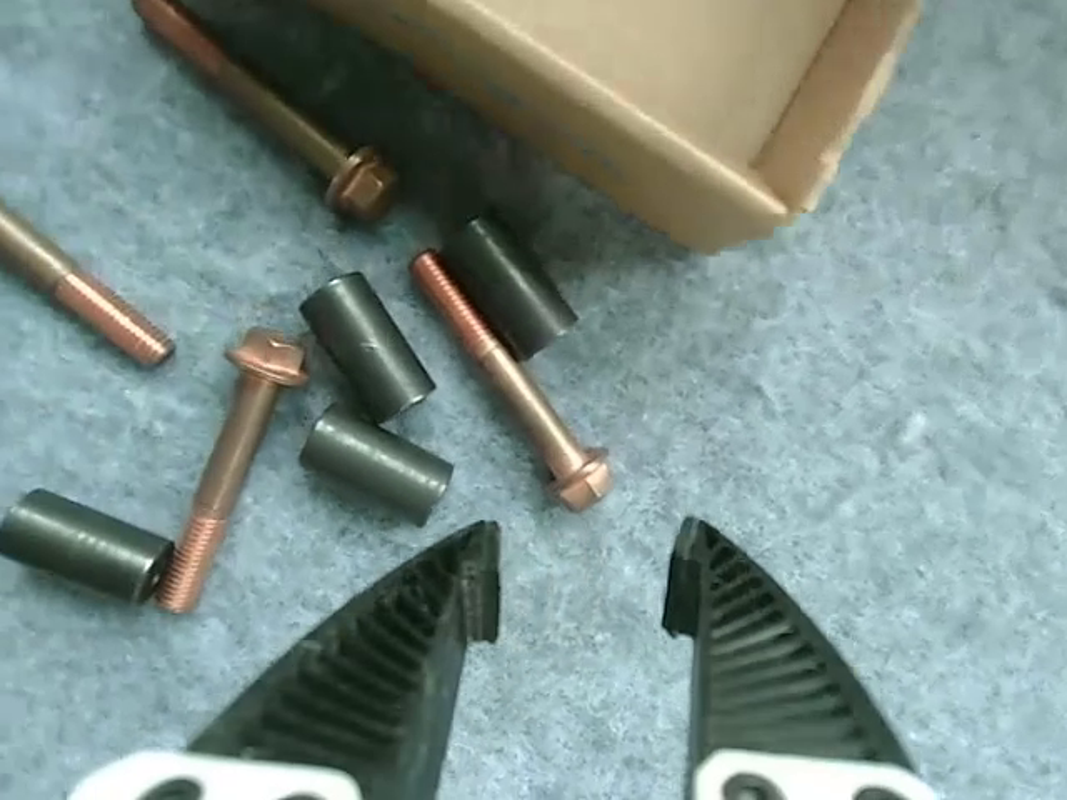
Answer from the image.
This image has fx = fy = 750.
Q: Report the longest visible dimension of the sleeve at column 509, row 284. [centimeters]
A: 3.4 cm
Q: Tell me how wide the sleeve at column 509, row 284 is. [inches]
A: 0.7 in
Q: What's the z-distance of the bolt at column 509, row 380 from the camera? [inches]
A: 7.4 in
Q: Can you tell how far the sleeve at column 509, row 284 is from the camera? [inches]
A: 7.1 in
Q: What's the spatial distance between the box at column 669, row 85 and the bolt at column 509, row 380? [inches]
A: 3.4 in
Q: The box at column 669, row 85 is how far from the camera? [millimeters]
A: 194 mm
